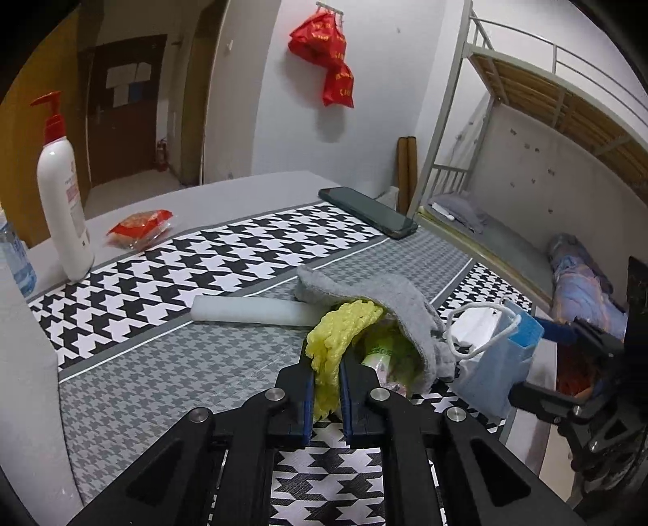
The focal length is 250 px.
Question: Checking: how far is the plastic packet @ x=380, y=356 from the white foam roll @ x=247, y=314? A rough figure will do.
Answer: ~10 cm

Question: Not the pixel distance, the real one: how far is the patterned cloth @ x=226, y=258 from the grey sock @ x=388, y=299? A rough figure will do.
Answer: The distance is about 17 cm.

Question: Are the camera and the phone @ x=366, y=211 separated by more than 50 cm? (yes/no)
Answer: No.

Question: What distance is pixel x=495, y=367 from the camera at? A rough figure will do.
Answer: 12 cm from the camera.

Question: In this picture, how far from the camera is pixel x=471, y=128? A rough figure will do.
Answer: I'd estimate 155 cm.

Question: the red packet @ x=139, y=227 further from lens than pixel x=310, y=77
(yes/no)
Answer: No.

